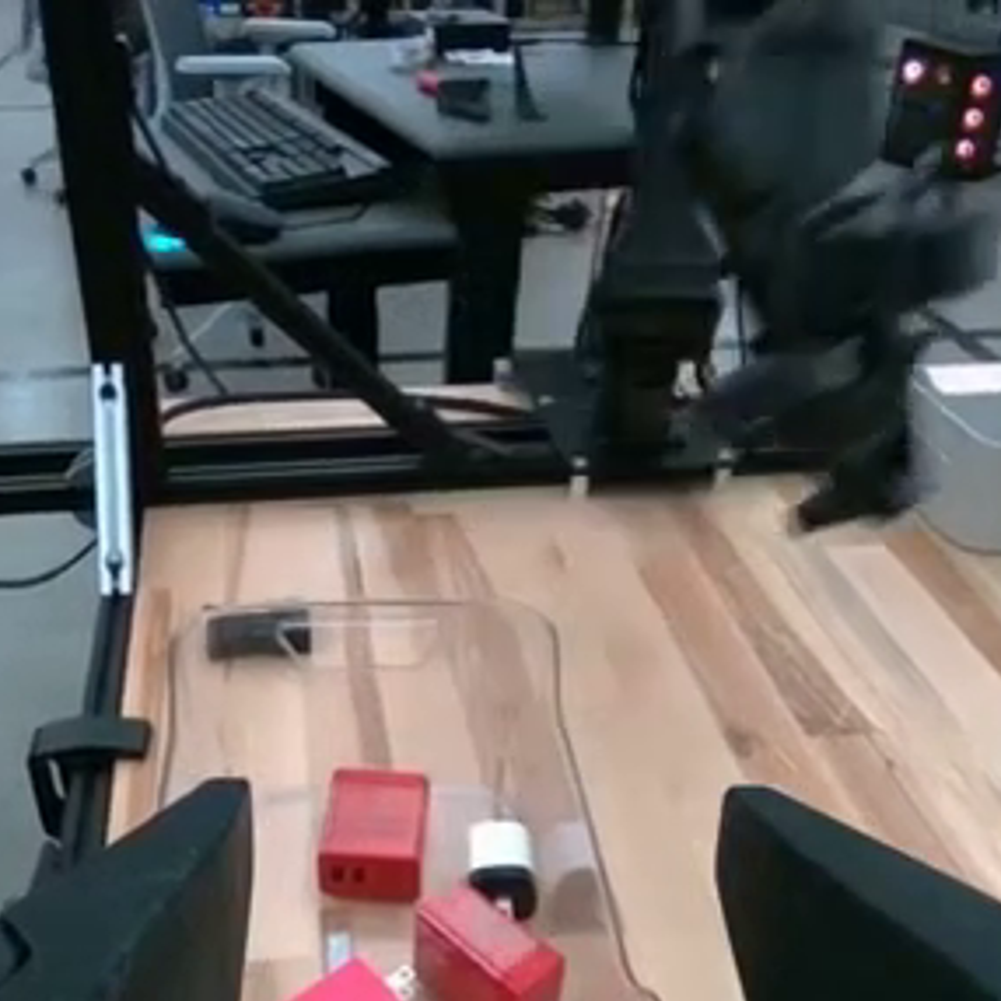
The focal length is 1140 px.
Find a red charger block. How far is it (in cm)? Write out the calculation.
Location: (376, 799)
Edges: (367, 896), (378, 771)
Size in the image = √((378 − 367)² + (896 − 771)²) = 125 px
Physical size ≈ 5.9 cm
Depth = focal length × physical size ÷ size in the image = 1140 × 5.9 ÷ 125 = 53.8 cm
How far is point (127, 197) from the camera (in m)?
0.689
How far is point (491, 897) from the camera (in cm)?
49.0
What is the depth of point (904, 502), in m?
0.545
